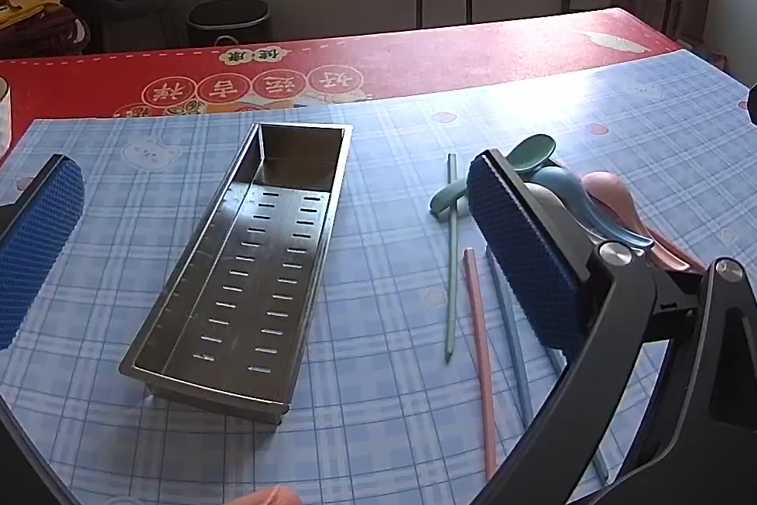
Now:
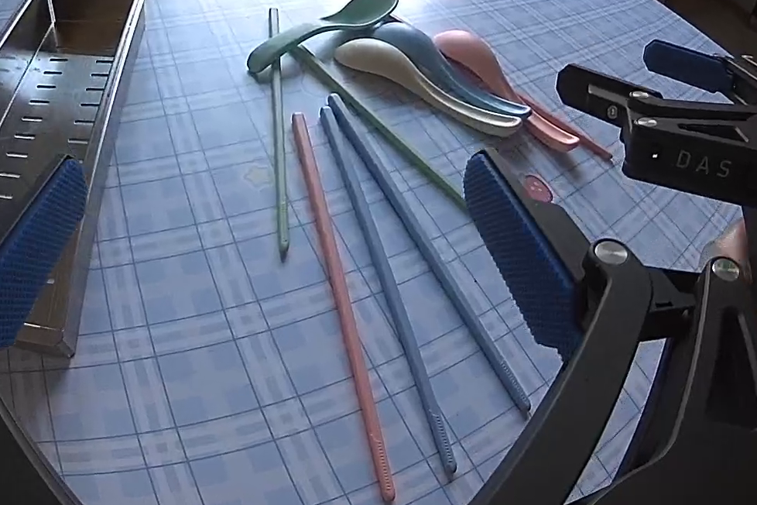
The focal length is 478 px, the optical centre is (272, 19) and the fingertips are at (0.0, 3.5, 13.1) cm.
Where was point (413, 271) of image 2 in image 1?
[542, 372]
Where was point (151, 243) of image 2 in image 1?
[349, 346]
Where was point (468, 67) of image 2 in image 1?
[608, 206]
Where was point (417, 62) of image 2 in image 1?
[567, 202]
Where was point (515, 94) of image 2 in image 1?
[644, 227]
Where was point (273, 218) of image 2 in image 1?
[443, 330]
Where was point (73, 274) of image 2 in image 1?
[291, 365]
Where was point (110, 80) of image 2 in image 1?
[321, 216]
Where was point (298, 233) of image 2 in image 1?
[461, 342]
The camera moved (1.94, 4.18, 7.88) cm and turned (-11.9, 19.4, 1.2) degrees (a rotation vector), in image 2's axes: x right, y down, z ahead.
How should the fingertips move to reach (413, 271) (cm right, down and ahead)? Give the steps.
Match in image 1: (542, 372)
Lens distortion: too large to triangulate
Depth ≈ 20.2 cm
Right of the camera ≈ 6.9 cm
Down from the camera ≈ 12.3 cm
Offset = (right, down, depth) - fingertips = (6.9, 12.3, 20.2) - (0.0, 3.5, 13.1) = (6.9, 8.8, 7.1) cm
Is that point where the fingertips would close? no
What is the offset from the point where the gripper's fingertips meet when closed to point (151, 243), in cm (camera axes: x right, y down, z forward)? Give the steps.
Match in image 1: (349, 346)
Lens distortion: too large to triangulate
Depth ≈ 21.1 cm
Right of the camera ≈ -5.9 cm
Down from the camera ≈ 11.0 cm
Offset = (right, down, depth) - fingertips = (-5.9, 11.0, 21.1) - (0.0, 3.5, 13.1) = (-5.9, 7.5, 8.0) cm
Is that point where the fingertips would close? no
